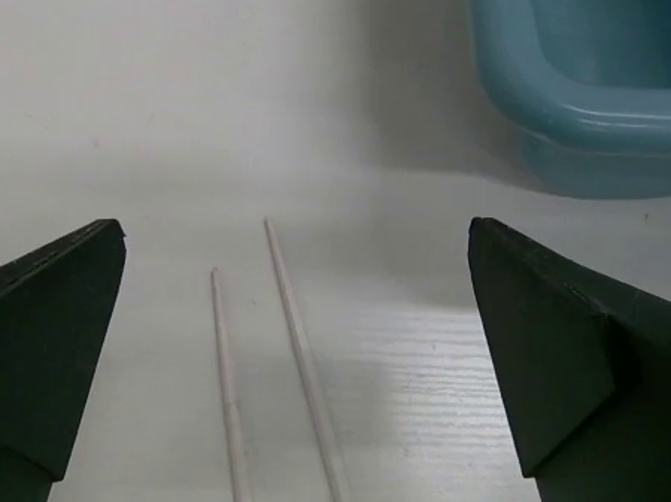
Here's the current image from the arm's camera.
In this wrist-cam shot, is the thin white stick at (328, 443) right of the fingers? (yes/no)
Answer:
yes
